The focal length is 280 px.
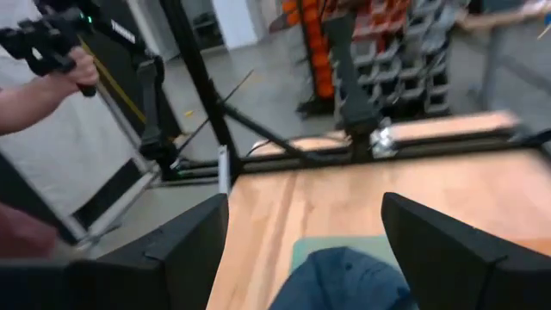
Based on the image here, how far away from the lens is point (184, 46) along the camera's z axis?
0.641 m

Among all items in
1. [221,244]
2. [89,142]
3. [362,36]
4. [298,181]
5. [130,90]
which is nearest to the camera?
[221,244]

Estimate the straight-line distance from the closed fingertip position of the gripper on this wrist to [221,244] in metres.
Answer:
0.034

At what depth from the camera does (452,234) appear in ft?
0.230

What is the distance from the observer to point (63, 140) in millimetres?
2142

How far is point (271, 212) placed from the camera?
2.187 feet

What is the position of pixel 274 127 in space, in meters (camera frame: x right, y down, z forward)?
(-0.025, -0.313, 2.994)

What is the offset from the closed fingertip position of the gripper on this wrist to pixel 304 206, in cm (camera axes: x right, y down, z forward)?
(5.5, 9.7, 54.4)

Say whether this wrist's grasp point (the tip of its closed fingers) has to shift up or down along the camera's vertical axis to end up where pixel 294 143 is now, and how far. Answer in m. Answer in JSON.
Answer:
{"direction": "up", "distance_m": 0.063}

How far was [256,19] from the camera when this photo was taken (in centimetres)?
523.7

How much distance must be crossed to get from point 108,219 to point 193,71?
7.180 ft

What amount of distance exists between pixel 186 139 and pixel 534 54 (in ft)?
12.824

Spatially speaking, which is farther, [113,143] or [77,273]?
[113,143]

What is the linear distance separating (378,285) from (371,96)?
213.6 cm

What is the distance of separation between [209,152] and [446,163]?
2558 mm

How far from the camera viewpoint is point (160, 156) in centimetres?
85.8

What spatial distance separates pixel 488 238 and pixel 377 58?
2278 millimetres

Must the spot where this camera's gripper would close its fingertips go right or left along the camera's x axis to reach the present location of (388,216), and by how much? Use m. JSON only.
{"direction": "right", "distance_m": 0.030}

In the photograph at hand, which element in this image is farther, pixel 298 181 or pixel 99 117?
pixel 99 117

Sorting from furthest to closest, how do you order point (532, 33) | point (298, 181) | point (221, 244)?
point (532, 33) → point (298, 181) → point (221, 244)

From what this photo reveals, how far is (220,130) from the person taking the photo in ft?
2.484

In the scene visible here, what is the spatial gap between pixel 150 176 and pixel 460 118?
108.38 inches

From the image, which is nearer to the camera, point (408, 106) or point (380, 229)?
point (380, 229)

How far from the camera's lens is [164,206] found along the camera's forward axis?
2.386 metres

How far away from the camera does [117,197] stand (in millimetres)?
2506

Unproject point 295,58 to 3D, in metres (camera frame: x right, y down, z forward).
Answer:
(0.192, -0.989, 2.782)

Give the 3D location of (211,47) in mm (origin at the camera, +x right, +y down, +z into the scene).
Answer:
(-1354, -2270, 5769)
